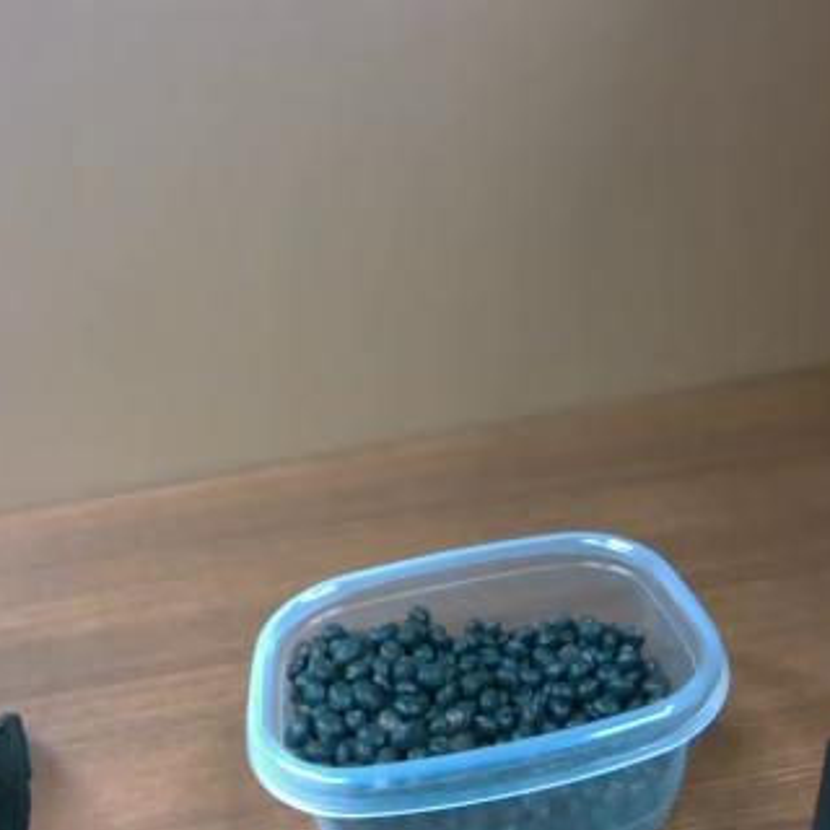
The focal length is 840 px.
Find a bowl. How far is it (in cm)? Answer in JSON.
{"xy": [530, 805], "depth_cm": 26.1}
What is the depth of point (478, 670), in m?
0.309
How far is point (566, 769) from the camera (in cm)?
24.7
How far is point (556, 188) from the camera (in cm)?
57.4
